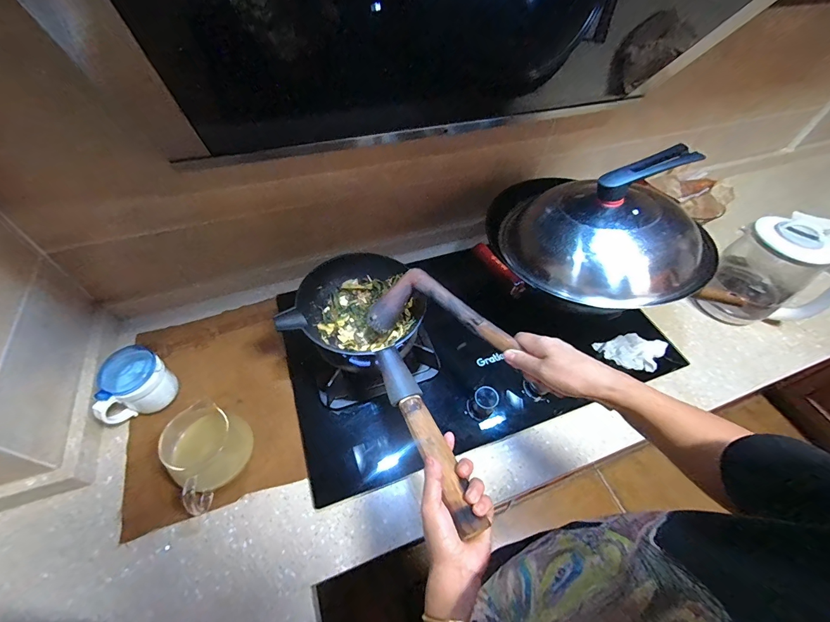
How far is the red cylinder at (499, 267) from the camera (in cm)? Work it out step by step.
Edge pixels: (475, 246), (523, 294)
Real span: about 11.6 cm
Span in pixels = sqrt((523 - 475)^2 + (294 - 246)^2) = 68 px
Focal length: about 360 px
Depth = focal length * real span / span in pixels = 360 * 11.6 / 68 = 61.4 cm
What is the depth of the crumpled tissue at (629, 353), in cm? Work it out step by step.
Edge pixels: (591, 345), (656, 362)
Real span: about 13.8 cm
Span in pixels = sqrt((656 - 591)^2 + (362 - 345)^2) = 67 px
Depth = focal length * real span / span in pixels = 360 * 13.8 / 67 = 74.1 cm
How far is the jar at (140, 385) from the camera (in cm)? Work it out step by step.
Edge pixels: (95, 385), (179, 385)
Real span: about 14.6 cm
Span in pixels = 179 - 95 = 84 px
Depth = focal length * real span / span in pixels = 360 * 14.6 / 84 = 62.6 cm
